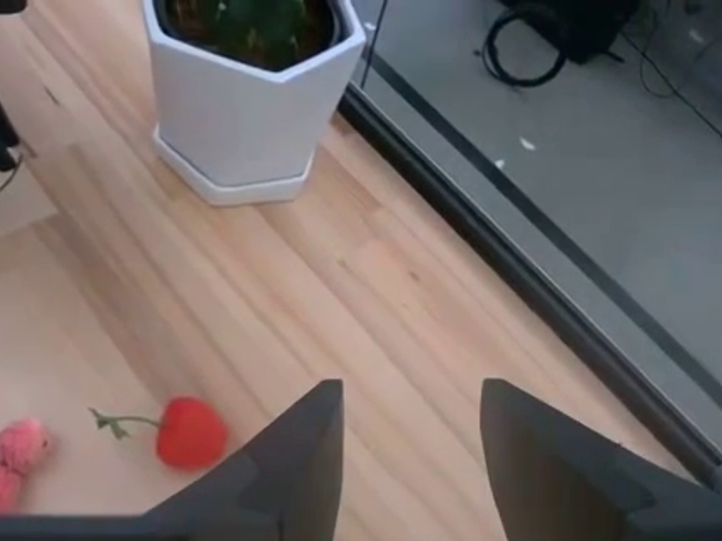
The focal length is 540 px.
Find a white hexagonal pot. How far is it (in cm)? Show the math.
Location: (244, 116)
Edge pixels: (156, 102), (338, 102)
Size in the image = 338 - 156 = 182 px
Physical size ≈ 11.9 cm
Distance = focal length * physical size / size in the image = 540 * 11.9 / 182 = 35.3 cm
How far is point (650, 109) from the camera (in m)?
2.15
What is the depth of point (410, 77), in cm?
186.6
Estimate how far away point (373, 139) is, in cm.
48.8
